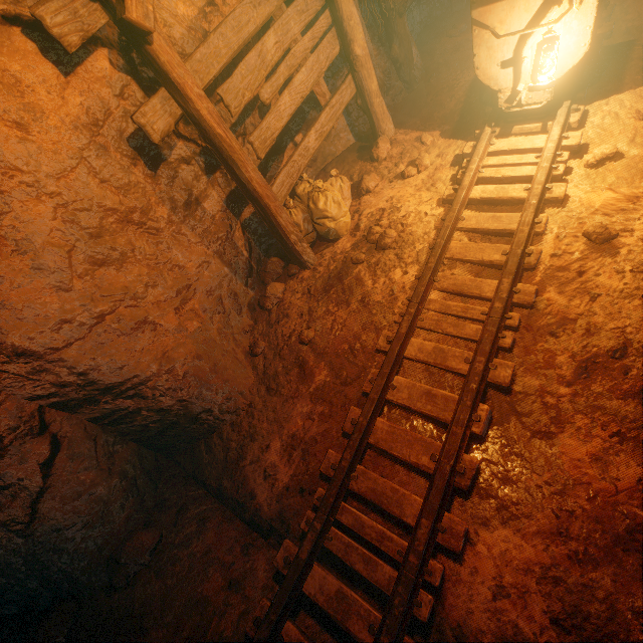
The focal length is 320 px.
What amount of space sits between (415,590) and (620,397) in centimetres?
193

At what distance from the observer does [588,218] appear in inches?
118

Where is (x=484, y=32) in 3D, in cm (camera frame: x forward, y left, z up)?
(319, -162, 287)

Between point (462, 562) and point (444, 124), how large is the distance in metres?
5.32

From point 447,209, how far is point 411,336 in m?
1.73

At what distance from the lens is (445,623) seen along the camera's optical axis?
2.11 m

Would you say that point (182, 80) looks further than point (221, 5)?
No

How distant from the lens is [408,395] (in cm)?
281

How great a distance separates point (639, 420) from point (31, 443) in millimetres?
4489

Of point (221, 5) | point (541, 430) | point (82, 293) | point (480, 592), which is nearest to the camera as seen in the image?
point (480, 592)

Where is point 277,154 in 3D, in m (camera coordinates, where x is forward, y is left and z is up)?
(4.36, 0.59, 2.27)

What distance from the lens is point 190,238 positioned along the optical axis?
11.7ft

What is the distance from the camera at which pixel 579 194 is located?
3.21m

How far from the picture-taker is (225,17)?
294 centimetres

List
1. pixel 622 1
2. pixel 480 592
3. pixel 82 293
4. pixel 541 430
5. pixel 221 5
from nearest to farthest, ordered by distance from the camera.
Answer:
1. pixel 480 592
2. pixel 541 430
3. pixel 82 293
4. pixel 221 5
5. pixel 622 1

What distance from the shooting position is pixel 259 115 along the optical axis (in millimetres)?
3857

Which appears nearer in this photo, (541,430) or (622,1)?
(541,430)

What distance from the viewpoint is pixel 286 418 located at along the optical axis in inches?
131

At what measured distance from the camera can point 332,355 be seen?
3.49m

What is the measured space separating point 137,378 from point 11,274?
121 centimetres

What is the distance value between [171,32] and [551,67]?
3.48 metres

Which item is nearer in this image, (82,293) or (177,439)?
(82,293)

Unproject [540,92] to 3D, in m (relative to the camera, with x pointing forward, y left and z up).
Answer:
(3.39, -2.31, 2.41)
